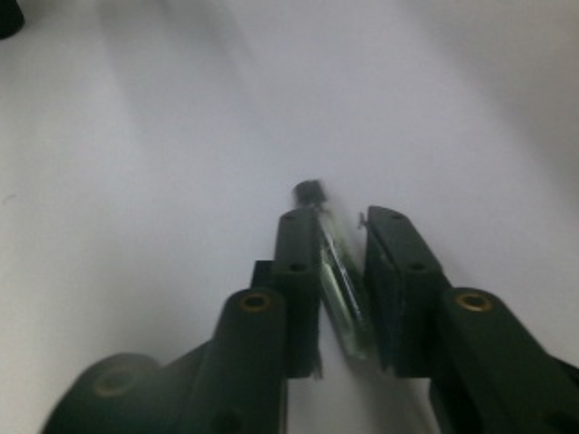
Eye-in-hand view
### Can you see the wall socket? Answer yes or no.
No.

### Where in the image can you see a black cap?
[308, 192]

### Camera distance of pixel [532, 295]? Reply in plain English.
4.1 inches or so.

